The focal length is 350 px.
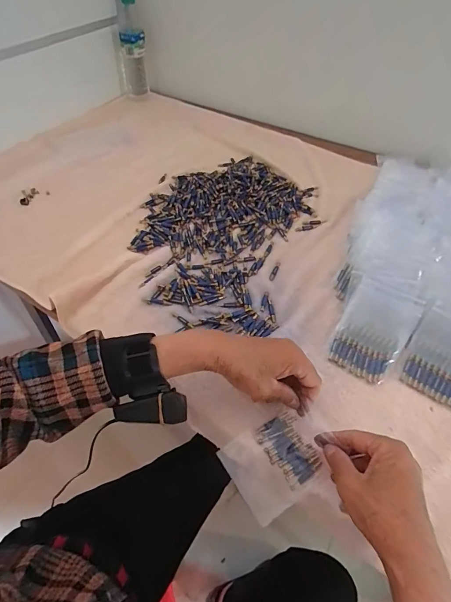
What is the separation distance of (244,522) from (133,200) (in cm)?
87.6

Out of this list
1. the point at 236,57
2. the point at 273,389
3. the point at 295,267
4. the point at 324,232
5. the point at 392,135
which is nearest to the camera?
the point at 273,389

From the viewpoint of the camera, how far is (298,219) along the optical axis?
62.2 centimetres

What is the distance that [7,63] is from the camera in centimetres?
68.2

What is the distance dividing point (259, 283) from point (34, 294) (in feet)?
1.075

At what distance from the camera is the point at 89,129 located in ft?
2.657

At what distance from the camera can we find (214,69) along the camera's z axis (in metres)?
0.959

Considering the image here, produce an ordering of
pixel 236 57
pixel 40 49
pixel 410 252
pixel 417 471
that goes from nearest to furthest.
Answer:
1. pixel 417 471
2. pixel 410 252
3. pixel 40 49
4. pixel 236 57

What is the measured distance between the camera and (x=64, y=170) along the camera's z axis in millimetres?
710

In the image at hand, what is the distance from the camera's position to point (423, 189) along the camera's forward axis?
608 millimetres

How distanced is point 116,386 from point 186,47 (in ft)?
3.030

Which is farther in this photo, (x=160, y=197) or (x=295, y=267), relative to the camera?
(x=160, y=197)

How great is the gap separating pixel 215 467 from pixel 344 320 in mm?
366

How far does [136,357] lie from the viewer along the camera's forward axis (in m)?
0.336

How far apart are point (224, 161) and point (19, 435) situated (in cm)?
63.0

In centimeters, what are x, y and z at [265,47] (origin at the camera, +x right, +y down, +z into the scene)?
(10.6, -68.0, 93.8)

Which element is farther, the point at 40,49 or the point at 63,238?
the point at 40,49

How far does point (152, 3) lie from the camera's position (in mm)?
833

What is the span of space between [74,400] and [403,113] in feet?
4.824

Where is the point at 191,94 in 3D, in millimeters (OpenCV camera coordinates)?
(-102, -603, 1008)

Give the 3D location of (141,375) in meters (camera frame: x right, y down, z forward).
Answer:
(-0.083, 0.072, 0.338)

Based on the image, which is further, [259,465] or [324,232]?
[324,232]

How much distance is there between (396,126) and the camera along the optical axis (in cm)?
133.2
